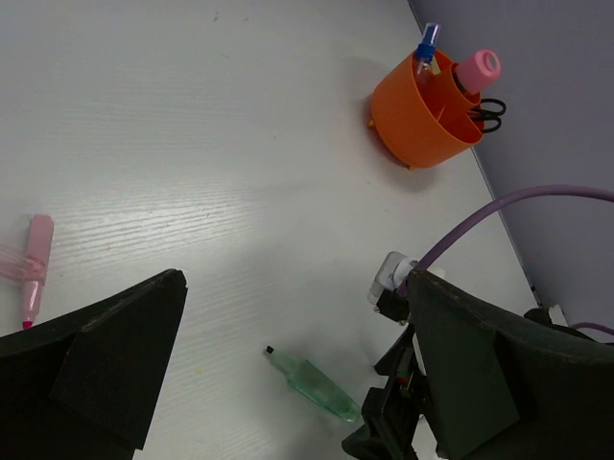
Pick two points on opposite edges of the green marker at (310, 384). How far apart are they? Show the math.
True span: about 2.6 cm
Edges: (304, 395), (320, 371)
Span in pixels = sqrt((320 - 304)^2 + (395 - 371)^2) = 29 px
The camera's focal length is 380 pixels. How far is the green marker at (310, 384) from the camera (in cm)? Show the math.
Depth = focal length * true span / span in pixels = 380 * 2.6 / 29 = 34.1 cm
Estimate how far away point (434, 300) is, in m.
0.121
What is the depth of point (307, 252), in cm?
39.6
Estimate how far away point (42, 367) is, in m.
0.072
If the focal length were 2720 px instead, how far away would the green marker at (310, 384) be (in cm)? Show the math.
Depth = focal length * true span / span in pixels = 2720 * 2.6 / 29 = 243.9 cm
